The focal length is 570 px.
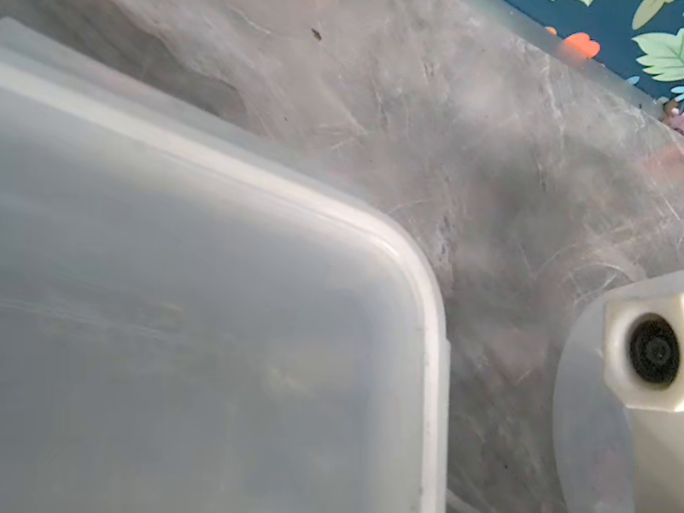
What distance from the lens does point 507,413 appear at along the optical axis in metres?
0.249

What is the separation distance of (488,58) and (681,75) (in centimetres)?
20.7

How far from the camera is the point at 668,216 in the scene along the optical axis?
38.1 centimetres

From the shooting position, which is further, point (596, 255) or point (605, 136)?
point (605, 136)

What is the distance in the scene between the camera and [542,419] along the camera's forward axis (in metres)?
0.260

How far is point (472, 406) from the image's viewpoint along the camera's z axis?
24.0cm

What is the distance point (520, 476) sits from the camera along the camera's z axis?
0.801ft

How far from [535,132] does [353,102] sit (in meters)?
0.125

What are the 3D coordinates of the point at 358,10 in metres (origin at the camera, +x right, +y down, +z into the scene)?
(0.010, -0.102, 0.267)

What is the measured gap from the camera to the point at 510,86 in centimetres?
31.5

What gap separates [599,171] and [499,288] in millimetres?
134

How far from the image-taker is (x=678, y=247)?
37.7 cm

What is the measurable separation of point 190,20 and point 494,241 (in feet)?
0.507

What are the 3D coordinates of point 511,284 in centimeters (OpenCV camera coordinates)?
(8.5, 1.4, 27.3)

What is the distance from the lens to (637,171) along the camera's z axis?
0.372 metres

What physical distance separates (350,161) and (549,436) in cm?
15.3

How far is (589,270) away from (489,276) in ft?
0.283

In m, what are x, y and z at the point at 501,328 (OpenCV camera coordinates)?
(0.076, 0.032, 0.260)

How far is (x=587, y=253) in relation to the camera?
315 mm
